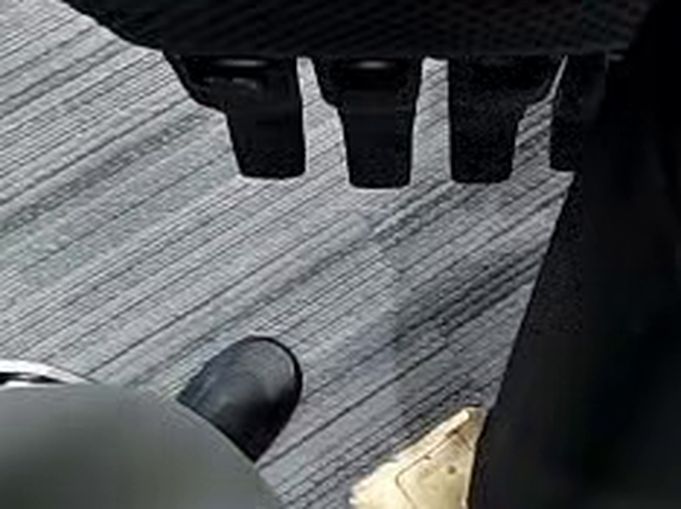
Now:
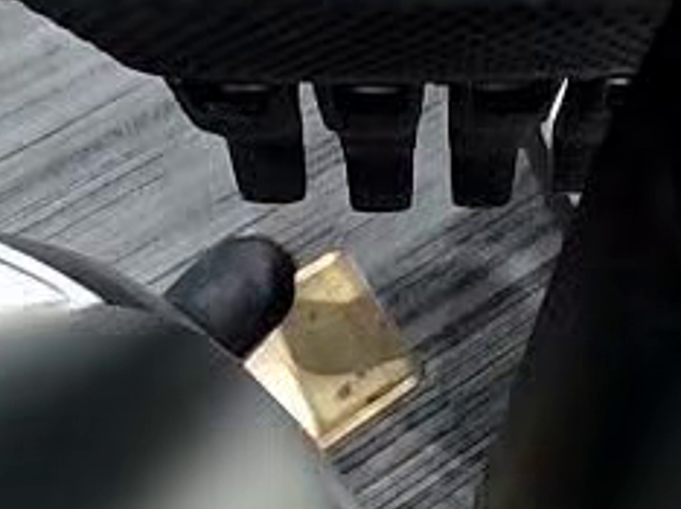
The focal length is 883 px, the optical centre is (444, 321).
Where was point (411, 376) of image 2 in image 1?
out of view
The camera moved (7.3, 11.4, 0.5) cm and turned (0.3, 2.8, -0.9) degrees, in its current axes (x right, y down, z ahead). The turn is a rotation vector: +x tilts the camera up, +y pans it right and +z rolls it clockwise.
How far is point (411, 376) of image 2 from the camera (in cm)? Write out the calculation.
Same point in image 1: out of view, so can't triangulate
Depth by eye ≈ 63.1 cm
